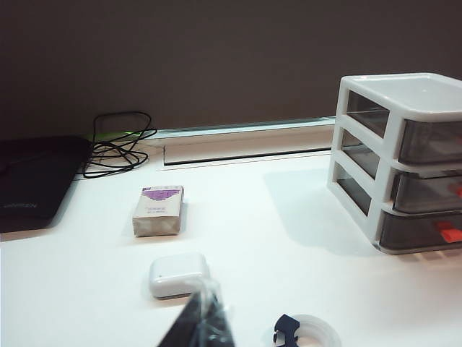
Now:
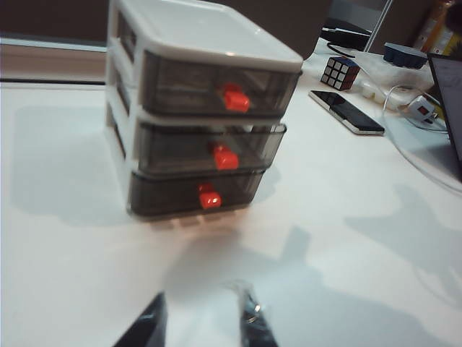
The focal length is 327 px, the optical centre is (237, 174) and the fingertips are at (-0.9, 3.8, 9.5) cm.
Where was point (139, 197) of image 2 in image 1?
[387, 234]
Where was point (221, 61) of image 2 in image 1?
out of view
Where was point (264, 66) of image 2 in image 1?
out of view
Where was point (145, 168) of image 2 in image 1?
[399, 208]
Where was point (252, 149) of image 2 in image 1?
out of view
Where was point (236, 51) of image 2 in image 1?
out of view
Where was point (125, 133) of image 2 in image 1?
[372, 182]
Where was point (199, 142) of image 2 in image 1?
[444, 184]
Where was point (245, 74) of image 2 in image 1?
out of view
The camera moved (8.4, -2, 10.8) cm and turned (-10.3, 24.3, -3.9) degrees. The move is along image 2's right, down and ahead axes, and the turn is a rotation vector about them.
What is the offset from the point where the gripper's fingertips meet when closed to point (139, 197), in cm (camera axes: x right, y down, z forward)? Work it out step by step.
In image 1: (387, 234)
Lens distortion: small
Corrected for the turn = (387, 234) rotated by (10.3, -24.3, 3.9) degrees = (236, 176)
Parallax in x = 236 − 139 = 97 px
Pixels from centre = 236 − 237 = -1 px
Depth = (focal length × move right − pixels from centre × move ahead) / parallax = (327 × 8.4 − (-1) × 10.8) / 97 = (2746.8 − (-10.8)) / 97 = 2757.6 / 97 = 28.4 cm
Right of the camera = (x − centre x) × depth / focal length = (139 − 237) × 28.4 / 327 = -8.5 cm
Down from the camera = (y − centre y) × depth / focal length = (197 − 174) × 28.4 / 327 = 2.0 cm
Offset = (right, down, depth) − fingertips = (-8.5, 2.0, 28.4) − (-0.9, 3.8, 9.5) = (-7.6, -1.8, 18.9) cm
Between the fingers? no
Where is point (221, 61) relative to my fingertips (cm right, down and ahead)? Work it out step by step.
In image 1: out of view, so can't triangulate
Depth by eye ≈ 23.8 cm
Right of the camera = (x − centre x) × depth / focal length = (221 − 237) × 23.8 / 327 = -1.2 cm
Down from the camera = (y − centre y) × depth / focal length = (61 − 174) × 23.8 / 327 = -8.2 cm
Offset = (right, down, depth) − fingertips = (-1.2, -8.2, 23.8) − (-0.9, 3.8, 9.5) = (-0.3, -12.0, 14.3) cm
Between the fingers? no
